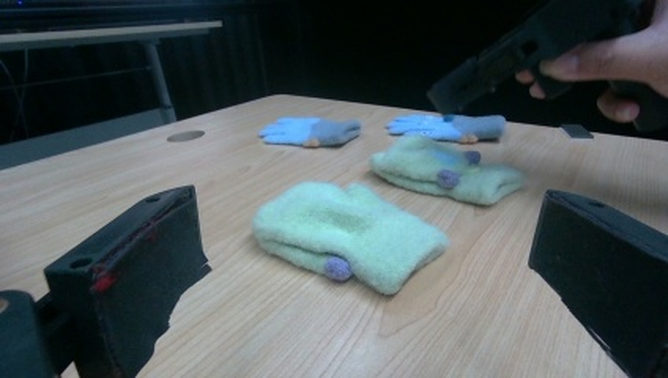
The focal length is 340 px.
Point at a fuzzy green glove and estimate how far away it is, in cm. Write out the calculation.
Position in the image: (328, 226)
Opposite edges: (268, 202), (426, 262)
Size in the image = √((426 − 268)² + (262 − 202)²) = 169 px
Physical size ≈ 10.9 cm
Depth = focal length × physical size / size in the image = 340 × 10.9 / 169 = 21.9 cm
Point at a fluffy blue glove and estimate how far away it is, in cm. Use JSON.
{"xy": [309, 131], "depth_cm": 41.3}
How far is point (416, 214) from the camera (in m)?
0.25
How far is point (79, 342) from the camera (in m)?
0.06
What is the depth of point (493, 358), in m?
0.14
